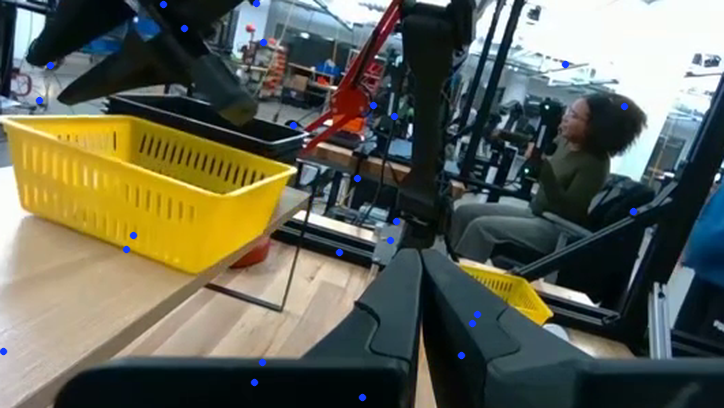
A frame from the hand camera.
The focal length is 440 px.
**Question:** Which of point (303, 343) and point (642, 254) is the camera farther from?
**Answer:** point (642, 254)

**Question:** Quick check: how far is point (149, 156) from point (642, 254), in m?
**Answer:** approximately 0.677 m

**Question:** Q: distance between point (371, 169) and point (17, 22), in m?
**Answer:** approximately 3.328 m

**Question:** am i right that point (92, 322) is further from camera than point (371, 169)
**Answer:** no

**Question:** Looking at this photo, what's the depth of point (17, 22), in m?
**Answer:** approximately 3.344 m

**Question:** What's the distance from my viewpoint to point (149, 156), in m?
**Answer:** approximately 0.398 m

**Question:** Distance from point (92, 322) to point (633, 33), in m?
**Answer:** approximately 4.586 m

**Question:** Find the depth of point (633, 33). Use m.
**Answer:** approximately 3.706 m

